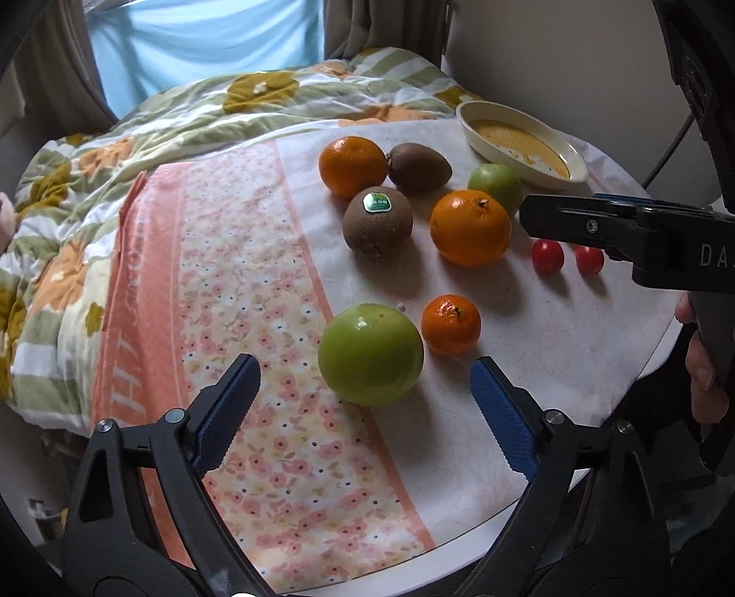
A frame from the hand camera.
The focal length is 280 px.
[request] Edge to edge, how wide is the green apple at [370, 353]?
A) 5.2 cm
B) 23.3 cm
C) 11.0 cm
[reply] A) 5.2 cm
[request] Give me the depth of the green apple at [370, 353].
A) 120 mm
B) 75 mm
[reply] A) 120 mm
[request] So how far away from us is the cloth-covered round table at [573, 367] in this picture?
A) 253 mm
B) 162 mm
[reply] B) 162 mm
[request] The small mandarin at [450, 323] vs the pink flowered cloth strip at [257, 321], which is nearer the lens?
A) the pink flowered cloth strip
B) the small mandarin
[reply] B) the small mandarin
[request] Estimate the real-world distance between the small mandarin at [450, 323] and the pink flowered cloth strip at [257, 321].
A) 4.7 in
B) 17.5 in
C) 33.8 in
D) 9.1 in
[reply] A) 4.7 in
